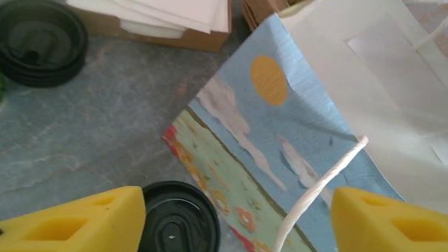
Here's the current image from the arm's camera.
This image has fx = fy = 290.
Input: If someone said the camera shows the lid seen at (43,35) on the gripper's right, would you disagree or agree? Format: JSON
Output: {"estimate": "disagree"}
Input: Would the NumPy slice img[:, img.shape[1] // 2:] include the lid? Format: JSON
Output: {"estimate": "no"}
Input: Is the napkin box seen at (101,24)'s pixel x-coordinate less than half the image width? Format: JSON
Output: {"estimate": "yes"}
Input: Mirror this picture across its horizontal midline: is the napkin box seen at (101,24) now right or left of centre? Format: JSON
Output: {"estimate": "left"}
